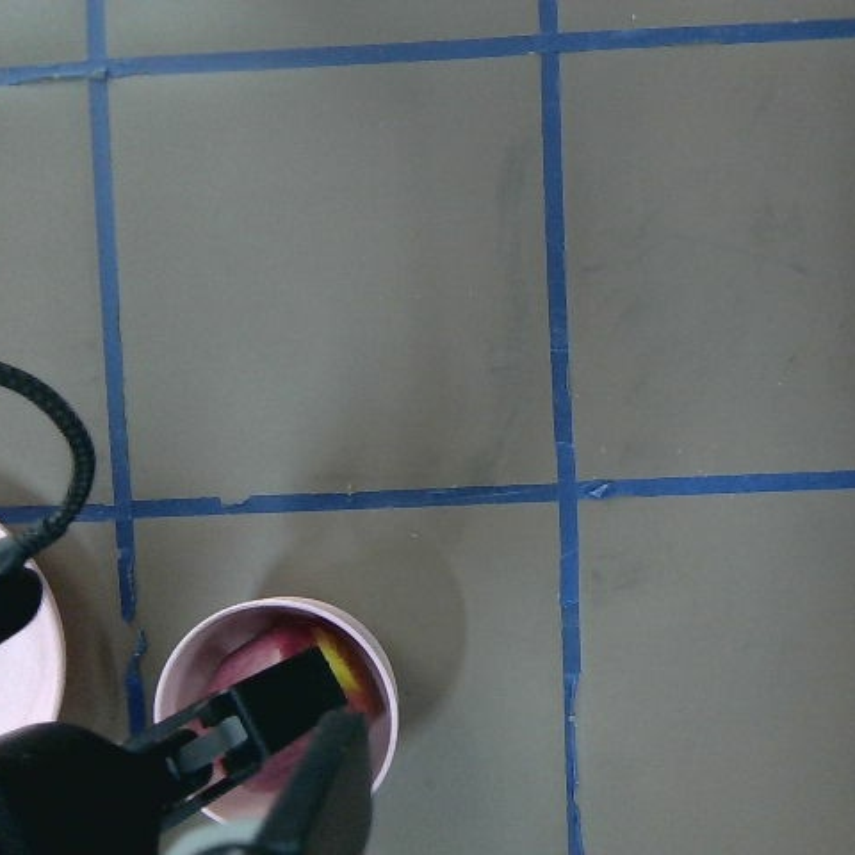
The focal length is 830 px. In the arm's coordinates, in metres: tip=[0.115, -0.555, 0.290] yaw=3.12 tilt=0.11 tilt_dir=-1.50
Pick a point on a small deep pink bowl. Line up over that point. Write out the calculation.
Small deep pink bowl: pixel (191, 663)
Where the gripper would land: (587, 538)
Gap right in the picture ≈ -0.197 m
Gap up in the picture ≈ -0.053 m
Picture right, in the arm's axes = (cos(yaw), sin(yaw)) = (cos(3.12), sin(3.12)) = (-1.000, 0.022)
Picture up, in the arm's axes = (-sin(yaw), cos(yaw)) = (-0.022, -1.000)
Move = gap right × picture right + gap up × picture up = -0.197 × (-1.000, 0.022) + (-0.053) × (-0.022, -1.000) = (0.198, 0.049) m
Goal = tip + move = (0.115, -0.555) + (0.198, 0.049) = (0.313, -0.506) m
Length of the move = √(0.198² + 0.049²) = 0.204 m
Lined up before the move (within 0.02 m)? 0.204 ≥ 0.02, so no
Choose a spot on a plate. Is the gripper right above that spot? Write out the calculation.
Plate: pixel (22, 672)
Where the gripper would land: (587, 538)
Gap right in the picture ≈ -0.311 m
Gap up in the picture ≈ -0.069 m
Picture right, in the arm's axes = (cos(yaw), sin(yaw)) = (cos(3.12), sin(3.12)) = (-1.000, 0.022)
Picture up, in the arm's axes = (-sin(yaw), cos(yaw)) = (-0.022, -1.000)
Move = gap right × picture right + gap up × picture up = -0.311 × (-1.000, 0.022) + (-0.069) × (-0.022, -1.000) = (0.313, 0.062) m
Goal = tip + move = (0.115, -0.555) + (0.313, 0.062) = (0.428, -0.493) m
Length of the move = √(0.313² + 0.062²) = 0.319 m
Lined up (within 0.02 m)? 0.319 ≥ 0.02, so no
